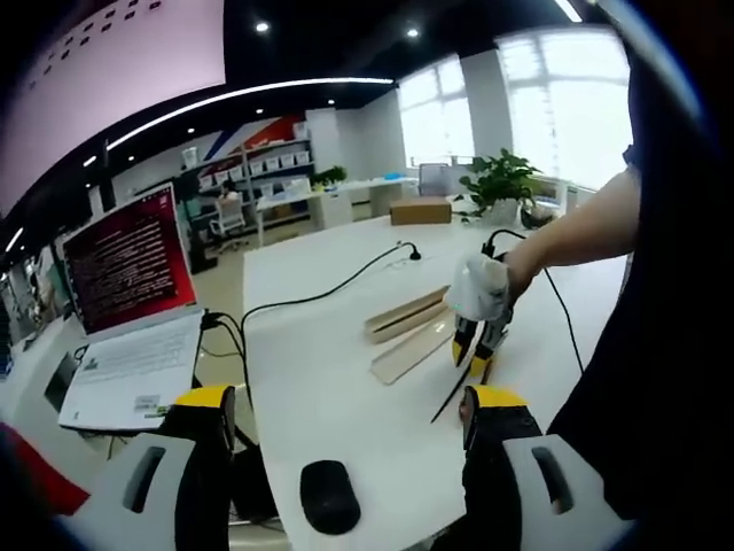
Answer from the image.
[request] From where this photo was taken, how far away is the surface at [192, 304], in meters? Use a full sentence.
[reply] The surface at [192, 304] appears at a camera distance of 0.367 meters.
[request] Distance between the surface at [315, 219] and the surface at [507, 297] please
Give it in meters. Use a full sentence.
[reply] The 3D distance between the surface at [315, 219] and the surface at [507, 297] comes to 3.401 meters.
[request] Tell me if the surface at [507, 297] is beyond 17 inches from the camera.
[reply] no
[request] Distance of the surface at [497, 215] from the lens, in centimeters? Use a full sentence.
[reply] The surface at [497, 215] has a depth from the camera of 101.0 centimeters.
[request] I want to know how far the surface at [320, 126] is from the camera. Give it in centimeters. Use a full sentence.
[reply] Relative to the camera, the surface at [320, 126] sits at a depth of 480.9 centimeters.
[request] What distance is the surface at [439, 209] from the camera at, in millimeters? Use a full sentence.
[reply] Along the camera's viewing axis, the surface at [439, 209] is 1083 millimeters out.
